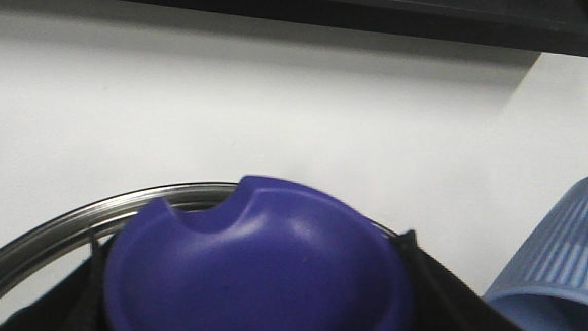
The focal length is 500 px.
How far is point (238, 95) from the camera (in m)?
0.40
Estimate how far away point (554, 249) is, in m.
0.20
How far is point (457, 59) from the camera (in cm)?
44.2
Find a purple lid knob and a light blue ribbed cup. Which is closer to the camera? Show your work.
Purple lid knob: pixel (276, 288), depth ≈ 10.1 cm
Light blue ribbed cup: pixel (539, 290), depth ≈ 18.3 cm
Compare the depths: 10.1 < 18.3
Closer: purple lid knob
